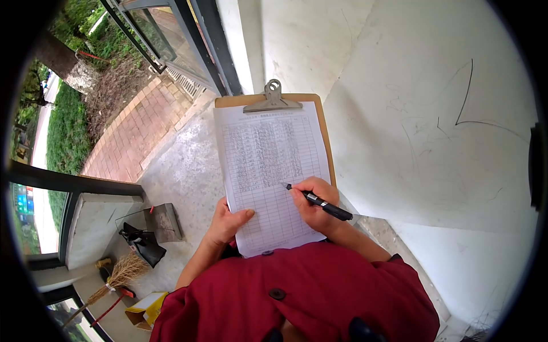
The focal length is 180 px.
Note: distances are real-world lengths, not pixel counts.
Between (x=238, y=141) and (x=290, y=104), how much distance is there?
0.129 m

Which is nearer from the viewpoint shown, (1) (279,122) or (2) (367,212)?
(1) (279,122)

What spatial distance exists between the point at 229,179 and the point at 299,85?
0.896m

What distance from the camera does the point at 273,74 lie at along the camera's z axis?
1.118 meters

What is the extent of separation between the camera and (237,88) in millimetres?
1480

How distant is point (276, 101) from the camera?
32.8cm

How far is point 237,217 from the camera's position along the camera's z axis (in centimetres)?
29.3

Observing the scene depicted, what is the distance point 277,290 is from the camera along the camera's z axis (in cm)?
18.8

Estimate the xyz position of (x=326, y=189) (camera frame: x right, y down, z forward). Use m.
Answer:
(0.079, 0.035, 0.271)

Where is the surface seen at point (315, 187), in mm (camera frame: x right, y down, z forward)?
(62, 31, 275)

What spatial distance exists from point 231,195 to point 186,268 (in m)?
0.198

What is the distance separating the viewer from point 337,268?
8.13 inches

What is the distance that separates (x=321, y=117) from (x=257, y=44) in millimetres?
835

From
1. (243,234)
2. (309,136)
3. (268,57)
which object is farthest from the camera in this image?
(268,57)

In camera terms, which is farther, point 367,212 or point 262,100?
point 367,212

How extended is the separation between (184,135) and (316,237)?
1600 millimetres

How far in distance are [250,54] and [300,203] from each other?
0.999 m

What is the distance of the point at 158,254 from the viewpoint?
971 millimetres

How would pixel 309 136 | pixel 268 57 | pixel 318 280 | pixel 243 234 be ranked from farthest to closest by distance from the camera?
pixel 268 57, pixel 309 136, pixel 243 234, pixel 318 280

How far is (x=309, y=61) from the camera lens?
2.369ft

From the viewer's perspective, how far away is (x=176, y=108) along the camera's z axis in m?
2.385

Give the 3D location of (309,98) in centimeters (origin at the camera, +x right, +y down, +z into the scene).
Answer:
(7.2, -15.3, 35.7)
